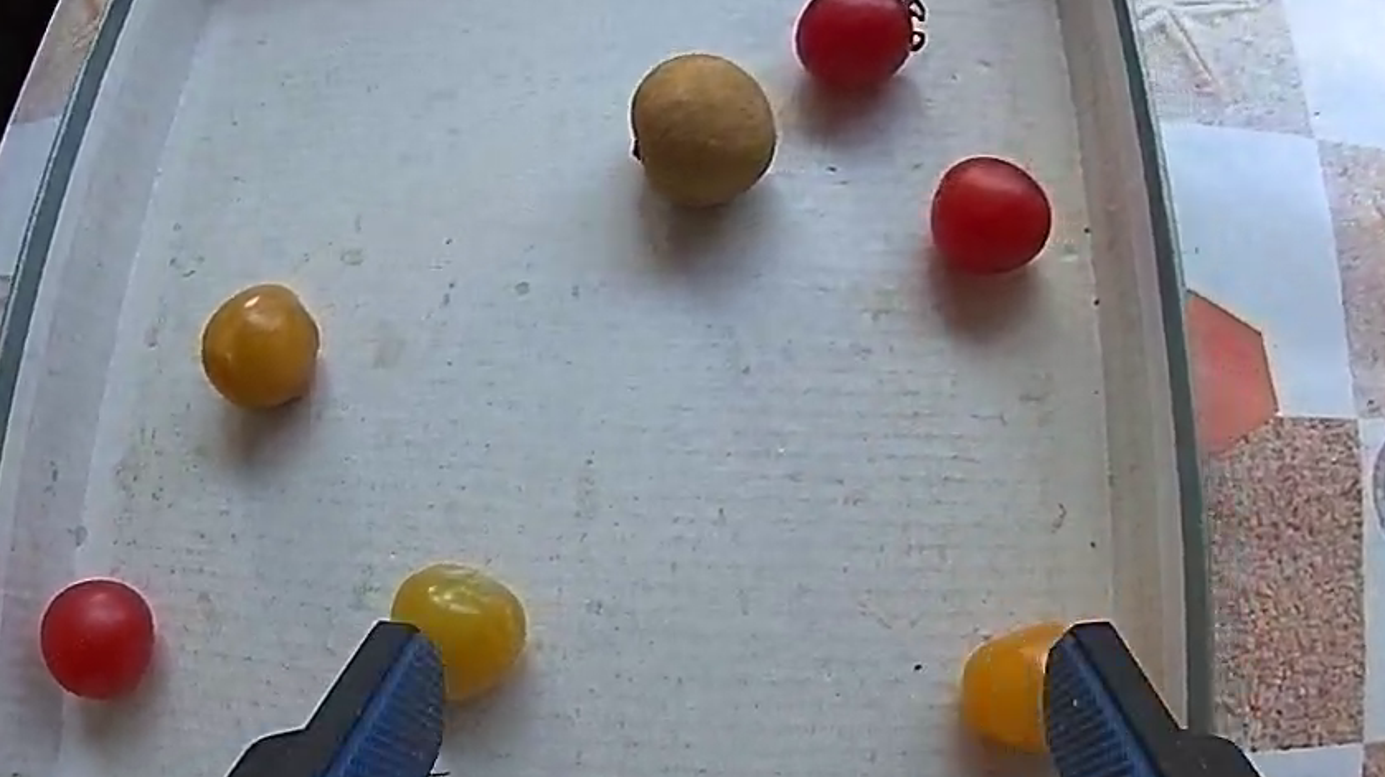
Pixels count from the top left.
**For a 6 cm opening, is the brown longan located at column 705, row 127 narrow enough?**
yes

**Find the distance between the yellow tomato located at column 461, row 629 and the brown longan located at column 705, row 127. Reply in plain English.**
Straight line: 9 cm.

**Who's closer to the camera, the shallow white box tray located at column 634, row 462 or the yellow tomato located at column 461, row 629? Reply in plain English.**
It's the yellow tomato.

